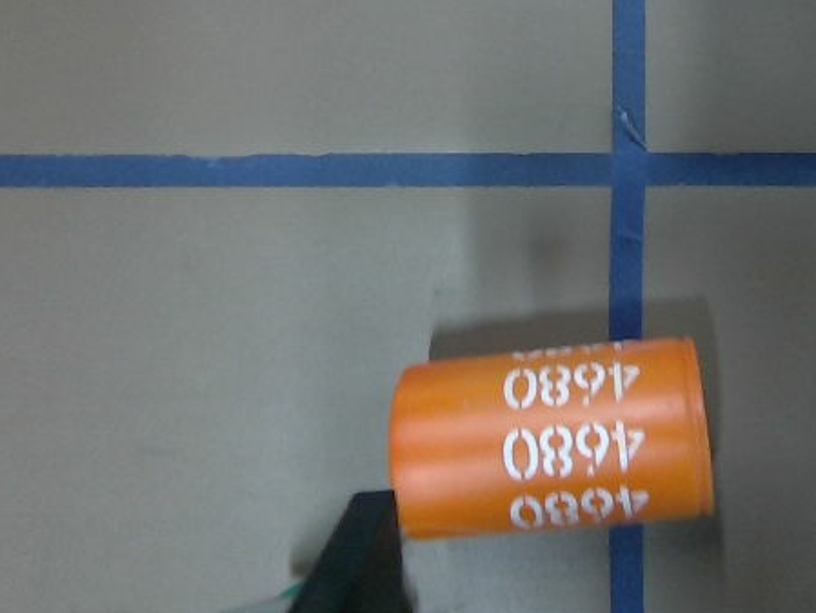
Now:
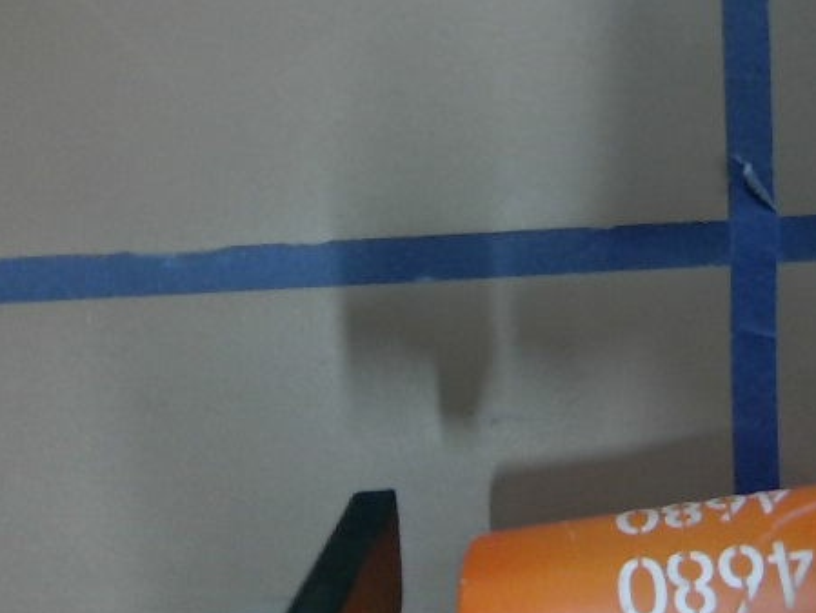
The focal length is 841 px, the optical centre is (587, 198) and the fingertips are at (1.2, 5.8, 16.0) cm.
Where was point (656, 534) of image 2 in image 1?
[537, 360]
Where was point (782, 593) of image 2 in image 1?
[614, 391]
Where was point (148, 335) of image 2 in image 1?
[191, 216]
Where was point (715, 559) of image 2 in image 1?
[573, 371]
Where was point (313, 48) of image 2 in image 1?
[324, 17]
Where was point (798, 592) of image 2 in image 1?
[625, 392]
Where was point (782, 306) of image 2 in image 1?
[647, 218]
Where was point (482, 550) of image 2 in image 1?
[413, 372]
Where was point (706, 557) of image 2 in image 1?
[567, 370]
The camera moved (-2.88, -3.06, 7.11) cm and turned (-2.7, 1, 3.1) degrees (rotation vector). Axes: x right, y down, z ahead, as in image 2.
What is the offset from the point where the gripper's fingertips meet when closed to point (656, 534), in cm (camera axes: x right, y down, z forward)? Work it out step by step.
Same point in image 1: (537, 360)
Lens distortion: small
With the camera's turn undone = (537, 360) rotated by (2.7, -1, -3.1) degrees = (530, 322)
Shift in y = 322 - 534 = -212 px
Pixels from centre = 322 - 198 = 124 px
Depth = (focal length * move down - pixels from centre * move ahead) / shift = (841 * (-3.06) - 124 * 7.11) / (-212) = (-2573.46 - 881.64) / (-212) = -3455.1 / (-212) = 16.3 cm
Right of the camera = (x - centre x) * depth / focal length = (656 - 587) * 16.3 / 841 = 1.3 cm
Down from the camera = (y - centre y) * depth / focal length = (534 - 198) * 16.3 / 841 = 6.5 cm
From the fingertips = (right, down, depth) - fingertips = (1.3, 6.5, 16.3) - (1.2, 5.8, 16.0) = (0.1, 0.7, 0.3) cm
Is that point where the fingertips would close? yes
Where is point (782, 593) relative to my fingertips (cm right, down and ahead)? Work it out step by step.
Same point in image 1: (614, 391)
Lens distortion: small
With the camera's turn undone = (614, 391) rotated by (2.7, -1, -3.1) degrees = (608, 348)
Shift in y = 348 - 593 = -245 px
Pixels from centre = 348 - 198 = 150 px
Depth = (focal length * move down - pixels from centre * move ahead) / shift = (841 * (-3.06) - 150 * 7.11) / (-245) = (-2573.46 - 1066.5) / (-245) = -3639.96 / (-245) = 14.9 cm
Right of the camera = (x - centre x) * depth / focal length = (782 - 587) * 14.9 / 841 = 3.5 cm
Down from the camera = (y - centre y) * depth / focal length = (593 - 198) * 14.9 / 841 = 7.0 cm
From the fingertips = (right, down, depth) - fingertips = (3.5, 7.0, 14.9) - (1.2, 5.8, 16.0) = (2.3, 1.2, -1.1) cm
Is that point where the fingertips would close? maybe
